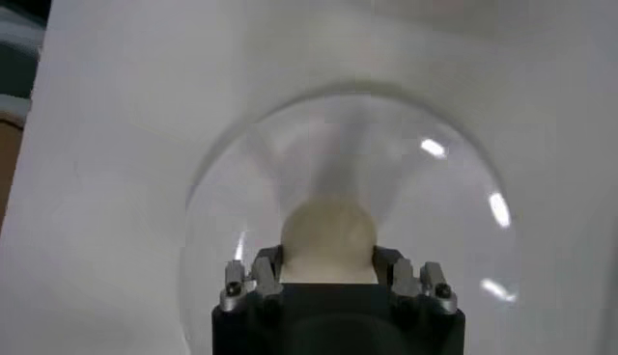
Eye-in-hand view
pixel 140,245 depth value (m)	0.31
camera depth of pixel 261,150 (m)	0.31
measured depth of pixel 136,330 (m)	0.31
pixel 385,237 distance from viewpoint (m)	0.33
